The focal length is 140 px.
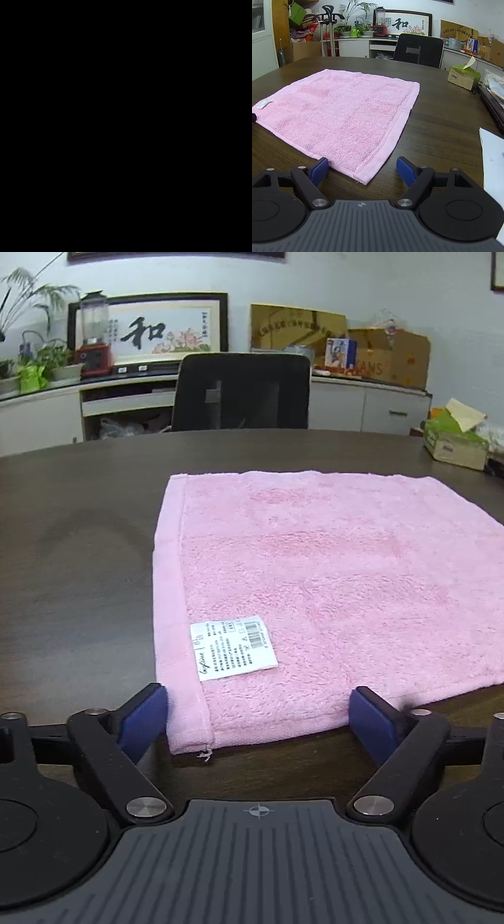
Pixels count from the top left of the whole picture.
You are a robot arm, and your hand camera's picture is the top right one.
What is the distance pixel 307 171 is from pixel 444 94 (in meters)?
0.350

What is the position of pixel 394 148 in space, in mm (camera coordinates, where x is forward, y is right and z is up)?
(181, 21, -29)

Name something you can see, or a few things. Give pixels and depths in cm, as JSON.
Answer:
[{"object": "green tissue box", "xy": [463, 76], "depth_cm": 39.0}]

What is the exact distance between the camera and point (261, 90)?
1.137 ft

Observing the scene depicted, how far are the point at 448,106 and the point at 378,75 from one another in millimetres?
218

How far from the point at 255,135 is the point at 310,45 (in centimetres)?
181.6

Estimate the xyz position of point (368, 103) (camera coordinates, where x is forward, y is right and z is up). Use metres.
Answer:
(0.268, -0.017, 0.043)

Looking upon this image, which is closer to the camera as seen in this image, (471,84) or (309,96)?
(309,96)

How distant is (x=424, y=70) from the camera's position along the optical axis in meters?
0.522

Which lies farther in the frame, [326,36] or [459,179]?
[326,36]

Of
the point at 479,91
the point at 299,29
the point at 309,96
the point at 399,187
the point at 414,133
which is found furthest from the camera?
the point at 299,29

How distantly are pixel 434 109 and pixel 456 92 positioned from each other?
160 mm

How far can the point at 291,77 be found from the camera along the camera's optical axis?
1.396 ft

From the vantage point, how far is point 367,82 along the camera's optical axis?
356 millimetres

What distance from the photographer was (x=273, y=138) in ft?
0.583

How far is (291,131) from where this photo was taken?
192 millimetres

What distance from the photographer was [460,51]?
1.253m

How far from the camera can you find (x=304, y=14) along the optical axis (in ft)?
5.108
